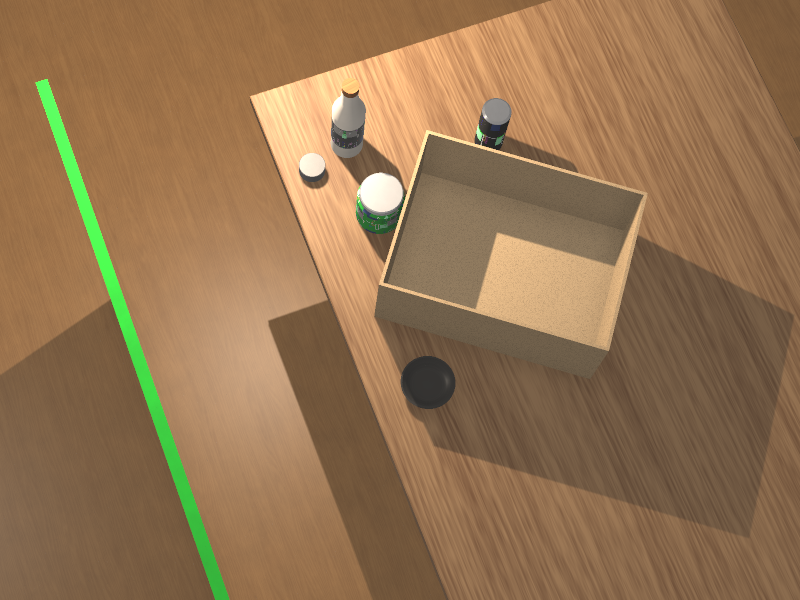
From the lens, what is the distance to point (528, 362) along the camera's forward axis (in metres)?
2.62

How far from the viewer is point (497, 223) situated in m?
2.69

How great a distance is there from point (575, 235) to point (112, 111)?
1424 mm

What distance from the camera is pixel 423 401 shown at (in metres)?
2.57

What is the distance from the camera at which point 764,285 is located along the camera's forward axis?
2.69 m

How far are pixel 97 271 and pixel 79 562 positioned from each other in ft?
2.25

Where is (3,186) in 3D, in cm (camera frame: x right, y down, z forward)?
(-95.4, -27.3, 353.5)

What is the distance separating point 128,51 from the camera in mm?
3673

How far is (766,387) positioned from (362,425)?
107.8cm

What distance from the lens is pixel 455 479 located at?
2.54 m

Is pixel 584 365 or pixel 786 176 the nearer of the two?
pixel 584 365

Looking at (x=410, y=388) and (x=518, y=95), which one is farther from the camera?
(x=518, y=95)

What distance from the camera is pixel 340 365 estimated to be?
3442 mm

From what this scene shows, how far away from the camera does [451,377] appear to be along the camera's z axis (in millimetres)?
2582

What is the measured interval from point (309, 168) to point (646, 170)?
0.63 meters

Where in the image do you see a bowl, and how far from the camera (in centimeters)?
(428, 382), 258.7 centimeters

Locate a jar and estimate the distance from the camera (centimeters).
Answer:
[379,203], 259.1 centimeters

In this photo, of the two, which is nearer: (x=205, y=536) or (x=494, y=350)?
(x=205, y=536)

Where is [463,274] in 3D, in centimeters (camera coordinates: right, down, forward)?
(11.5, -4.6, 265.9)
